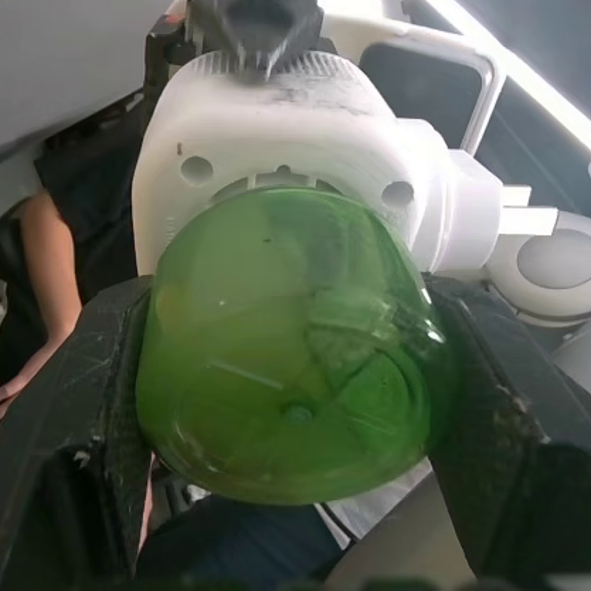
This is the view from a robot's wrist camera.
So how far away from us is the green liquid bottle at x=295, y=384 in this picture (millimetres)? That's 69 mm.
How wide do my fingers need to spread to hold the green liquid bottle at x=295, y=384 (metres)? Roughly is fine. 0.04 m wide.
